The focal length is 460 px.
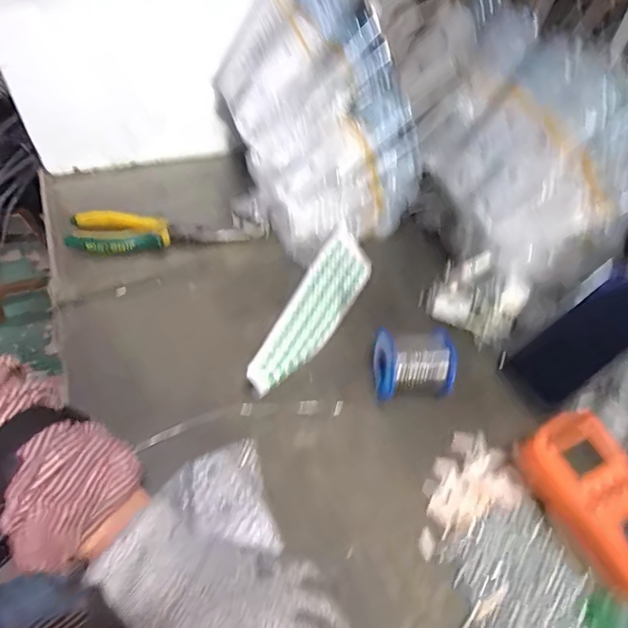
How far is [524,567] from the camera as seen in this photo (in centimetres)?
37.2

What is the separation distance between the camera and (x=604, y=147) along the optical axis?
40.2cm

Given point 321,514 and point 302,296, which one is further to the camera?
point 302,296

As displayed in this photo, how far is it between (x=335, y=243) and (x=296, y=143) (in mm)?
117

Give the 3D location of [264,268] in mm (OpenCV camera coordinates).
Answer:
(-58, -53, 528)

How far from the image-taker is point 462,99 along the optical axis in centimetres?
49.0

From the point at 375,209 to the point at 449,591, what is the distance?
1.249ft

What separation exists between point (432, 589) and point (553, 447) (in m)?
0.151

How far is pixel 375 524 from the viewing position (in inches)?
15.13

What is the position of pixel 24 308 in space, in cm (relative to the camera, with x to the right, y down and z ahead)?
(-85.3, -1.9, 132.8)

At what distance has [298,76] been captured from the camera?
462 mm

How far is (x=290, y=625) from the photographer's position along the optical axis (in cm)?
27.4

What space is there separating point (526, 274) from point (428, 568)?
0.309 metres

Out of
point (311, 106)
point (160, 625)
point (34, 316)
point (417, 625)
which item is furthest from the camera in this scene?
point (34, 316)

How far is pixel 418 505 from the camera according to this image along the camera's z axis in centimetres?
39.4

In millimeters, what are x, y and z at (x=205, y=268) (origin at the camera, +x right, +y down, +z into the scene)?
(-123, -52, 512)

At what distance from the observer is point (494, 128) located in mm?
474

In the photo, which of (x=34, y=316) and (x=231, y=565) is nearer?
(x=231, y=565)

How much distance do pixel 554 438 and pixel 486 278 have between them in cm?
17.8

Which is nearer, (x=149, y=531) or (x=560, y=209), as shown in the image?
(x=149, y=531)

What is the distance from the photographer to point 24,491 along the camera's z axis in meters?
0.281

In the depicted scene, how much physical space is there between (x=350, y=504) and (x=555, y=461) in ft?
0.559

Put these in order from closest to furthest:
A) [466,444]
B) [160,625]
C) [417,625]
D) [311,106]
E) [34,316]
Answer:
[160,625] < [417,625] < [466,444] < [311,106] < [34,316]
